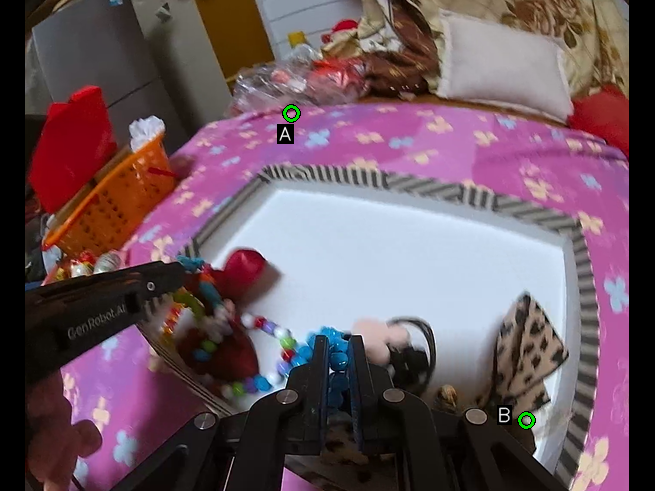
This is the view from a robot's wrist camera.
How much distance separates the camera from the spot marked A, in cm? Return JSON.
{"value_cm": 63.2}
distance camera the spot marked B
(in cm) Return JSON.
{"value_cm": 9.7}
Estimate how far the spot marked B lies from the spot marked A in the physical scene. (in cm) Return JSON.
{"value_cm": 72.8}
